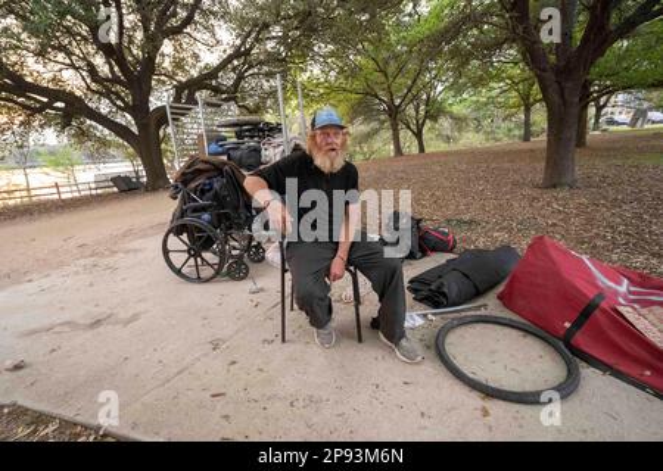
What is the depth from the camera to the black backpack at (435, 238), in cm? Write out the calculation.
Edge pixels: (418, 241), (456, 241)
Actual size across the line of sight ≈ 37.6 cm
Size in pixels = 456 - 418 = 38 px
Focal length ≈ 350 px
Depth = focal length × actual size / size in pixels = 350 × 37.6 / 38 = 346.3 cm
